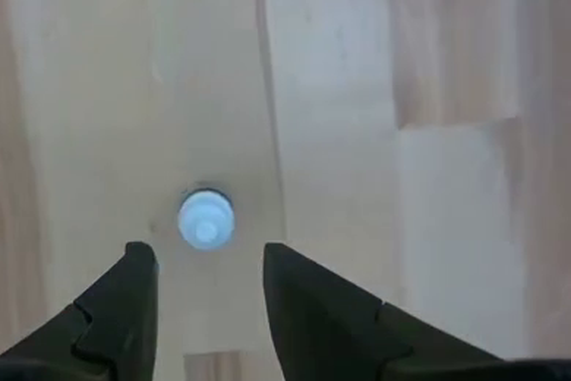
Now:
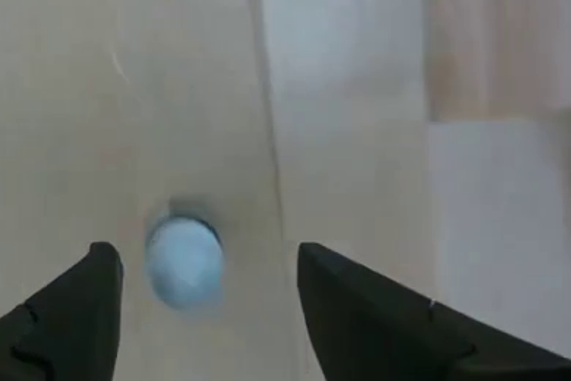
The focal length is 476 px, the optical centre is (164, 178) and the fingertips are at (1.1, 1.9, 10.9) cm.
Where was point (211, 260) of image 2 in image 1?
[227, 226]
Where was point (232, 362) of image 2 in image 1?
[241, 314]
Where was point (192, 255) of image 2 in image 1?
[213, 221]
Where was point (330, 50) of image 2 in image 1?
[320, 69]
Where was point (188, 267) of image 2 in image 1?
[209, 230]
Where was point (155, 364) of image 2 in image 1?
[180, 313]
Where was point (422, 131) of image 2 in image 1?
[392, 135]
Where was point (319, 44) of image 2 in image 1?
[312, 64]
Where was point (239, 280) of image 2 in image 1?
[247, 244]
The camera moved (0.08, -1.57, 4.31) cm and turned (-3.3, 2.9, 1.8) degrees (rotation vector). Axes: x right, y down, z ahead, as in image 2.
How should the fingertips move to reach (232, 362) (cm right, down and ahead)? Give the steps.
Same point in image 1: (241, 314)
Lens distortion: small
With the camera's turn undone = (241, 314) rotated by (3.3, -2.9, -1.8) degrees = (219, 282)
Parallax in y = 282 - 362 = -80 px
Pixels from centre = 282 - 178 = 104 px
Depth = (focal length * move down - pixels from centre * move ahead) / parallax = (476 * (-1.57) - 104 * 4.31) / (-80) = (-747.32 - 448.24) / (-80) = -1195.56 / (-80) = 14.9 cm
Right of the camera = (x - centre x) * depth / focal length = (232 - 164) * 14.9 / 476 = 2.1 cm
Down from the camera = (y - centre y) * depth / focal length = (362 - 178) * 14.9 / 476 = 5.8 cm
Offset = (right, down, depth) - fingertips = (2.1, 5.8, 14.9) - (1.1, 1.9, 10.9) = (1.0, 3.9, 4.0) cm
If I closed now, would that point be between the fingertips? no
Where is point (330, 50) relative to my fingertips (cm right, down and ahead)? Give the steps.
Same point in image 1: (320, 69)
Lens distortion: small
With the camera's turn undone = (320, 69) rotated by (3.3, -2.9, -1.8) degrees = (292, 37)
Parallax in x = 292 - 330 = -38 px
Pixels from centre = 292 - 164 = 128 px
Depth = (focal length * move right - pixels from centre * move ahead) / parallax = (476 * 0.08 - 128 * 4.31) / (-38) = (38.08 - 551.68) / (-38) = -513.6 / (-38) = 13.5 cm
Right of the camera = (x - centre x) * depth / focal length = (330 - 164) * 13.5 / 476 = 4.7 cm
Down from the camera = (y - centre y) * depth / focal length = (50 - 178) * 13.5 / 476 = -3.6 cm
Offset = (right, down, depth) - fingertips = (4.7, -3.6, 13.5) - (1.1, 1.9, 10.9) = (3.6, -5.5, 2.6) cm
If I closed now, would that point be between the fingertips? no
